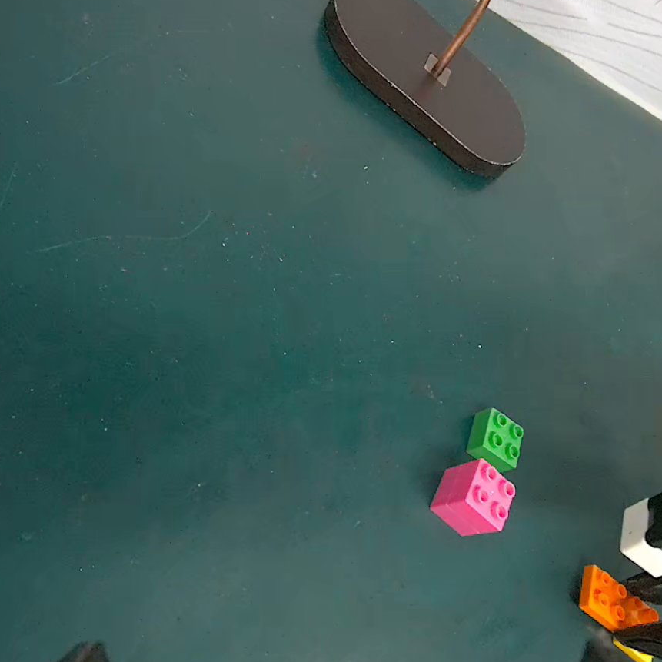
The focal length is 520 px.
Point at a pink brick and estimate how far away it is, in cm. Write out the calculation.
Pixel: (473, 498)
Edge pixels: (459, 534), (489, 465)
Apparent size = sqrt((489 - 459)^2 + (534 - 465)^2) = 75 px
Physical size: about 4.8 cm
Depth = focal length * physical size / apparent size = 520 * 4.8 / 75 = 33.3 cm
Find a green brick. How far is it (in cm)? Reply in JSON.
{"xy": [493, 434], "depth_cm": 36.2}
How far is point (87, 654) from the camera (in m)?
0.089
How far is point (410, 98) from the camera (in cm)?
43.6
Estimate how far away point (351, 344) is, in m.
0.351
